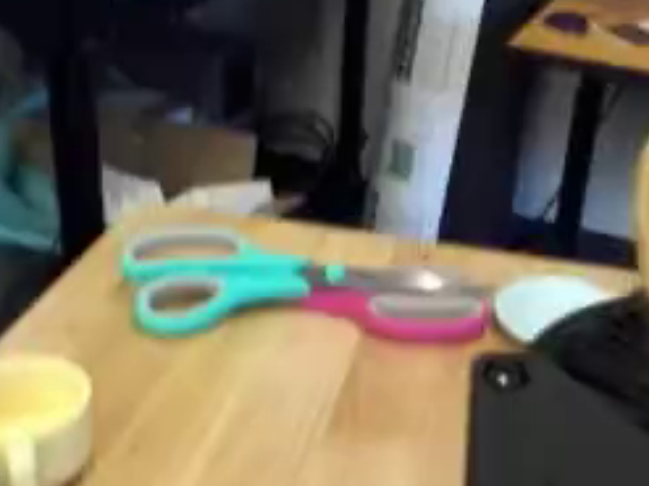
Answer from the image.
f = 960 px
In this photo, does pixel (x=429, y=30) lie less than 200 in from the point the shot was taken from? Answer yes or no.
yes

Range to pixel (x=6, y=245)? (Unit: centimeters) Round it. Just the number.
181

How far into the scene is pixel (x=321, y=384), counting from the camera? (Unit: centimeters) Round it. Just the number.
49

